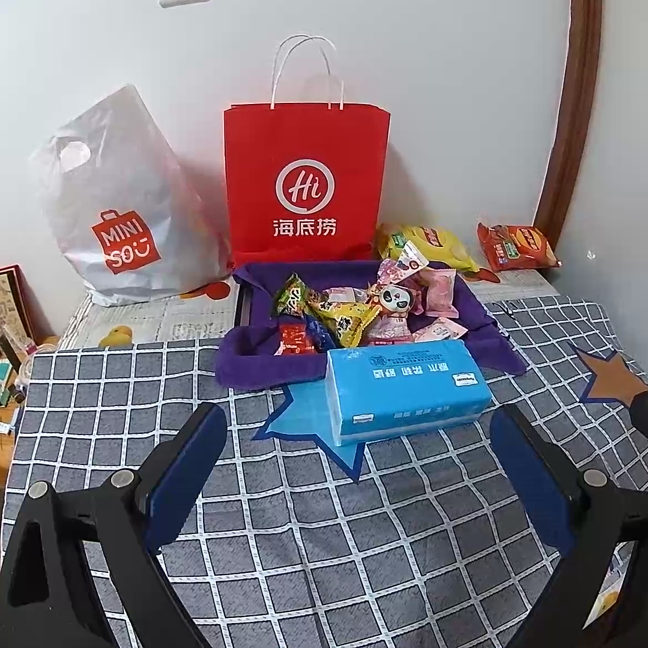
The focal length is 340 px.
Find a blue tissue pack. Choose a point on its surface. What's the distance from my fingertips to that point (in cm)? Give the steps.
Where the fingertips would meet: at (357, 400), depth ≈ 13.1 cm
Blue tissue pack: at (393, 390), depth ≈ 31.2 cm
Ahead = object depth - fingertip depth = 31.2 - 13.1 = 18.1 cm
Right of the fingertips ≈ 3.3 cm
Down from the fingertips ≈ 3.9 cm
Straight-line distance = √(ahead² + right² + down²) = √(18.1² + 3.3² + 3.9²) = 18.8 cm
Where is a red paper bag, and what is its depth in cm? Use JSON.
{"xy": [303, 167], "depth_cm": 44.6}
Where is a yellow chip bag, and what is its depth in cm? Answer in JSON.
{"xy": [436, 245], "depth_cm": 60.9}
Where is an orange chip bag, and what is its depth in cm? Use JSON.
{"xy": [510, 247], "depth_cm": 65.4}
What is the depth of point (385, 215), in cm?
66.6
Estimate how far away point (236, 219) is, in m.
0.472
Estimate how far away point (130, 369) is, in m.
0.346
